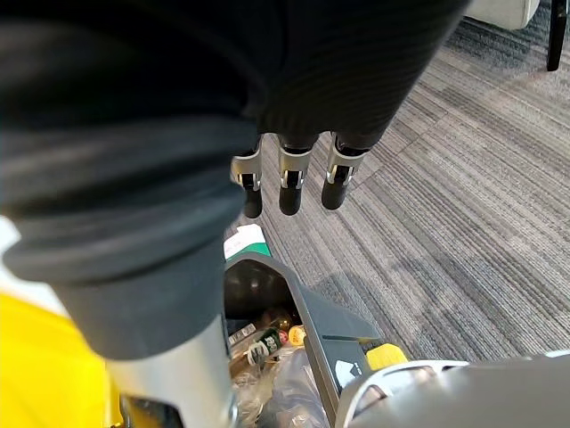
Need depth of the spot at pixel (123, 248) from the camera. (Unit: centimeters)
4.8 cm.
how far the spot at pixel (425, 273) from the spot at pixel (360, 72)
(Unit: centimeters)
56.2 cm.
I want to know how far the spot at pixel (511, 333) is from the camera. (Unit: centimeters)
43.5 cm.
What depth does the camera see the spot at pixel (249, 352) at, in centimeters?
42.4 cm.
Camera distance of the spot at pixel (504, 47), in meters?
0.582 m.
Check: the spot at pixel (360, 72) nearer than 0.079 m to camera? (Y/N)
Y.
